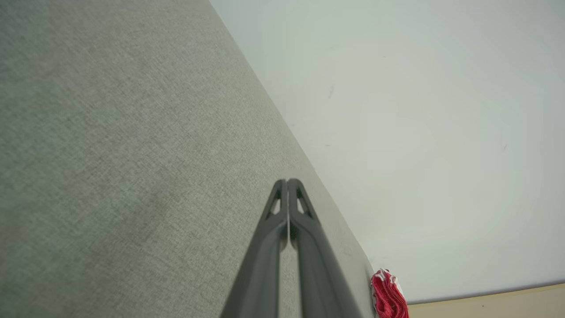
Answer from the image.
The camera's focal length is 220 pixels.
Q1. What distance is pixel x=506, y=219 from the camera at?
(A) 78.9 cm
(B) 19.5 cm
(C) 39.3 cm
A1. A

Q2. Is pixel x=257, y=183 further back in the scene than pixel x=416, y=63?
(A) No
(B) Yes
A2. A

Q3. How much distance separates the camera from pixel x=515, y=229?
(A) 38.2 cm
(B) 80.8 cm
A3. B

